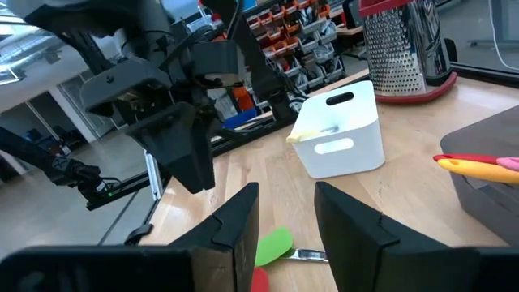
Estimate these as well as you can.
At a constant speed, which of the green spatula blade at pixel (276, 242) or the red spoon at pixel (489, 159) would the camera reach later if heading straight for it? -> the green spatula blade
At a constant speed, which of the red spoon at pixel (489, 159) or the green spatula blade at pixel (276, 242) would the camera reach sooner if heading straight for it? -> the red spoon
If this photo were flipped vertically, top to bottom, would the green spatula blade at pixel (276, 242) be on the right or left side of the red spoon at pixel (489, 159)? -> left
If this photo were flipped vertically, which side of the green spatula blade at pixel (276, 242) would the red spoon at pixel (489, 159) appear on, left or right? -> right
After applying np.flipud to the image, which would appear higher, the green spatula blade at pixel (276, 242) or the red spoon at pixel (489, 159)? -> the green spatula blade
